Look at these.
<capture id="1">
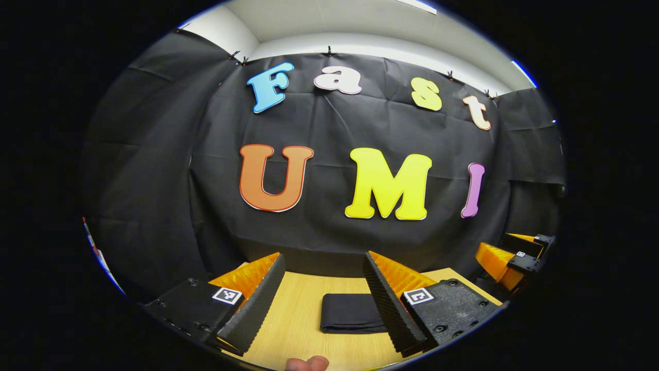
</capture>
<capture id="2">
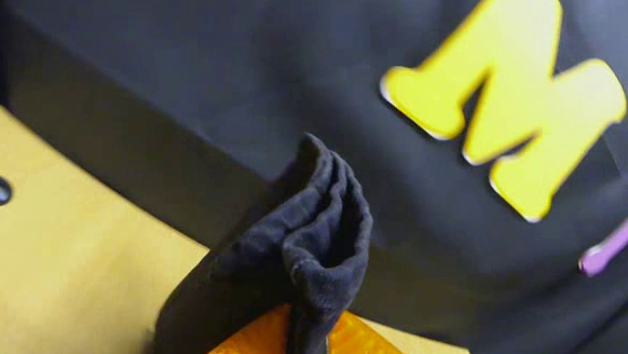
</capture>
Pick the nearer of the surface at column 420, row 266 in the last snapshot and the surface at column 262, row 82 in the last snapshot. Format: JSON {"value": "surface at column 262, row 82 in the last snapshot"}
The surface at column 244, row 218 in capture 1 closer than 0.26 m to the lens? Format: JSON {"value": false}
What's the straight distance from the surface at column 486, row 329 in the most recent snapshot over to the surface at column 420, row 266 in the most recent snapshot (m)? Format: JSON {"value_m": 0.33}
